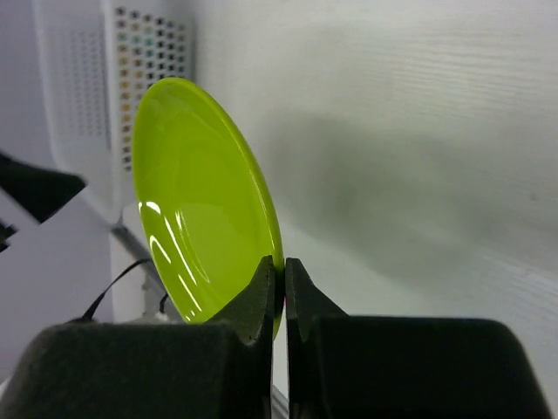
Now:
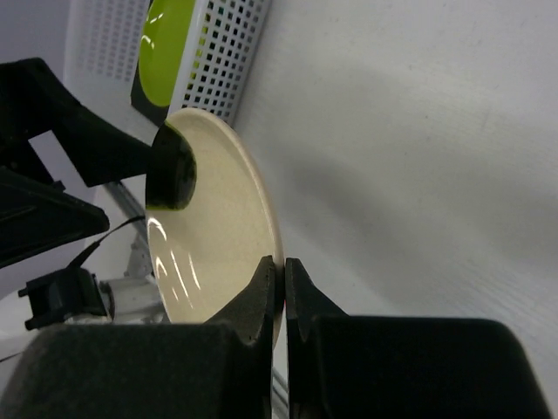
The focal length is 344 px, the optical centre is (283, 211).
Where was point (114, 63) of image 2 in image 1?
[91, 109]
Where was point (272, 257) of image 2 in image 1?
on the gripper
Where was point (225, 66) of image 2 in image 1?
hidden
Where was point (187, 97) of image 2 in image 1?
[127, 128]
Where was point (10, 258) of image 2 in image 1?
moved
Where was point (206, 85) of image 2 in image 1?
hidden
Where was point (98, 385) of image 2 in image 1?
on the gripper
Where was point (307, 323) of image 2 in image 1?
on the gripper
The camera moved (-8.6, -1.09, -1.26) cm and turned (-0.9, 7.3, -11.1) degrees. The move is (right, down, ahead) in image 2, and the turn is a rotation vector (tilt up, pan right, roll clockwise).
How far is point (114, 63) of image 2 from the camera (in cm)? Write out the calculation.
Match in image 1: (91, 109)
Lens distortion: small
Corrected for the turn = (91, 109) rotated by (0.9, -7.3, 11.1) degrees = (55, 52)
Disparity in x = 55 − 114 = -59 px
Pixels from centre = 55 − 283 = -228 px
Depth = (focal length × move right − pixels from centre × move ahead) / disparity = (344 × (-8.6) − (-228) × (-1.26)) / (-59) = (-2958.4 − 287.28) / (-59) = -3245.68 / (-59) = 55.0 cm
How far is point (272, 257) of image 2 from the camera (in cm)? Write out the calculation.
Match in image 1: it moves with the camera, so can't triangulate
Estimated depth ≈ 13.7 cm
